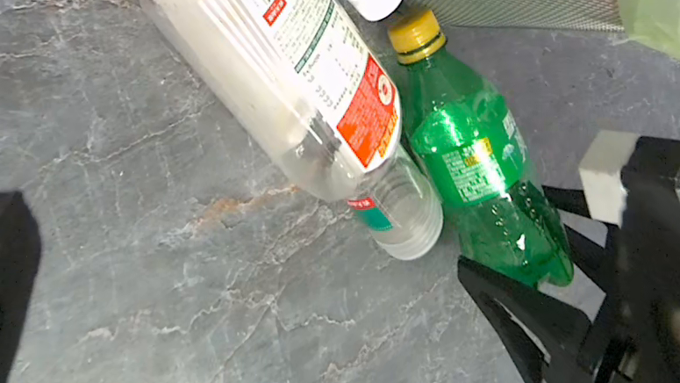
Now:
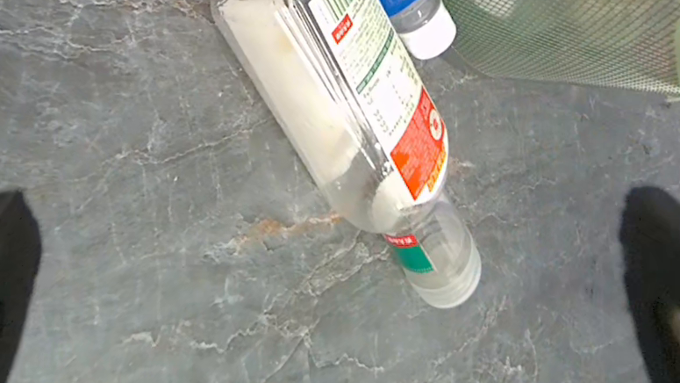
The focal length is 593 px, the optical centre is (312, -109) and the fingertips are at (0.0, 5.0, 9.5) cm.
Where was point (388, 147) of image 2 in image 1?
[333, 120]
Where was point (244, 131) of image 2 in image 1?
[192, 115]
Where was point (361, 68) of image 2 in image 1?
[298, 47]
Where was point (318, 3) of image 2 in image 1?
out of view
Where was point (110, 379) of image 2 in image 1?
[68, 378]
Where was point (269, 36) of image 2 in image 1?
[203, 23]
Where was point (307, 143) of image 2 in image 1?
[255, 122]
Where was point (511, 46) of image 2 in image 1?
out of view
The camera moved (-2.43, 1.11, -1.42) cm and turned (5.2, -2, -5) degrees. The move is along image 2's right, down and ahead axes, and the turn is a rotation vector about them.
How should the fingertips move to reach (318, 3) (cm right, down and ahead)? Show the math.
Match in image 1: out of view, so can't triangulate
Estimated depth ≈ 24.6 cm
Right of the camera ≈ 0.3 cm
Down from the camera ≈ 4.4 cm
From the fingertips = (right, down, depth) − fingertips = (0.3, 4.4, 24.6) − (0.0, 5.0, 9.5) = (0.3, -0.6, 15.1) cm
Would closing now pinch that exact spot? no
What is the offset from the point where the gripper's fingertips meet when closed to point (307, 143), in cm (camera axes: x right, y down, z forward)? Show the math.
Match in image 1: (255, 122)
Lens distortion: small
With the camera's turn undone = (255, 122) rotated by (-5.2, 2, 5) degrees = (251, 180)
Disparity in x = 251 − 307 = -56 px
Pixels from centre = 251 − 312 = -61 px
Depth = (focal length × move right − pixels from centre × move ahead) ÷ disparity = (593 × (-2.43) − (-61) × (-1.42)) ÷ (-56) = (-1440.99 − 86.62) ÷ (-56) = -1527.61 ÷ (-56) = 27.3 cm
Right of the camera ≈ -0.2 cm
Down from the camera ≈ 10.9 cm
From the fingertips = (right, down, depth) − fingertips = (-0.2, 10.9, 27.3) − (0.0, 5.0, 9.5) = (-0.2, 5.9, 17.8) cm
Would closing now pinch that exact spot? no
